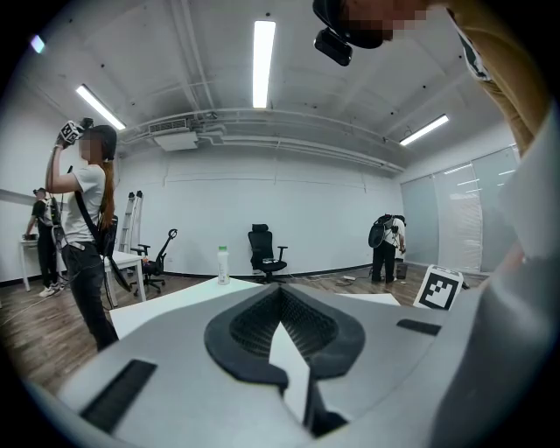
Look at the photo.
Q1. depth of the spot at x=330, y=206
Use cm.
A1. ~300.7cm

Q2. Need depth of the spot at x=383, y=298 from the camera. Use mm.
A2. ~410mm

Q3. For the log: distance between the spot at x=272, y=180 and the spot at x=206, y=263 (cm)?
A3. ~225.8cm

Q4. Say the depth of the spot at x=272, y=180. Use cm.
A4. ~282.0cm

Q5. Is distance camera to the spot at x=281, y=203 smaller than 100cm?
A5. nope

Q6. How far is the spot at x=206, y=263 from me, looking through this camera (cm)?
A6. ~245.6cm

